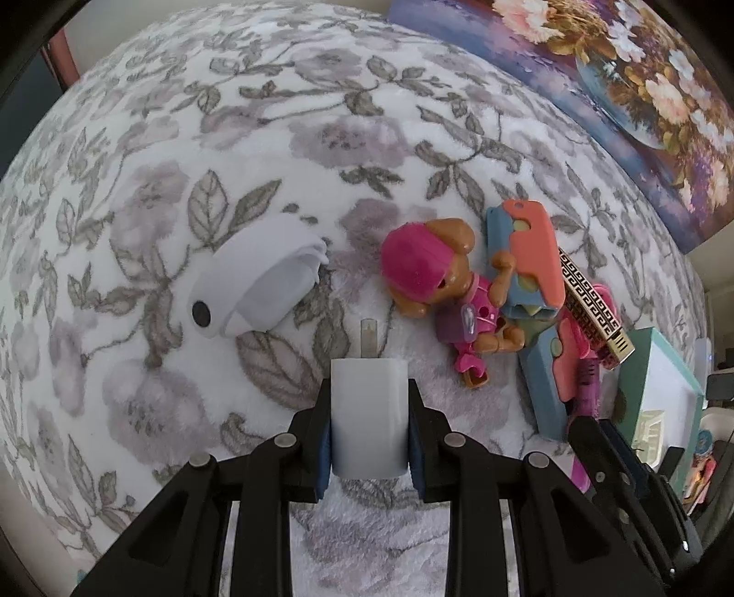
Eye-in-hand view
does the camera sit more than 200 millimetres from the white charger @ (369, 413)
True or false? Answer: False
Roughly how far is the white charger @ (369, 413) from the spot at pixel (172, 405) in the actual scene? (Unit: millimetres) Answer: 100 millimetres
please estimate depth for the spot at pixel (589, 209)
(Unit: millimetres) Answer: Depth: 182 millimetres.
